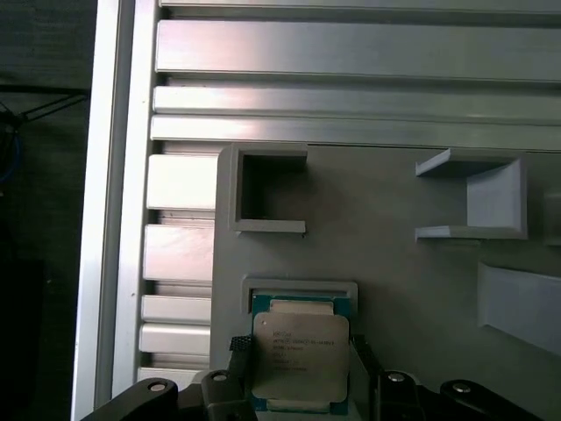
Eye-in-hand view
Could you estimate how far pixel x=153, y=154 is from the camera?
20.1 centimeters

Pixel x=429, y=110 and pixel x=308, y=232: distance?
9.8 centimeters

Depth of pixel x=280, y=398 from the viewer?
15.2 centimeters

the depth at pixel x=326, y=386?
15.0 centimeters

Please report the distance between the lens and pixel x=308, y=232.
18.6 centimeters

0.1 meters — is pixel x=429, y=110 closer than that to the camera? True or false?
False

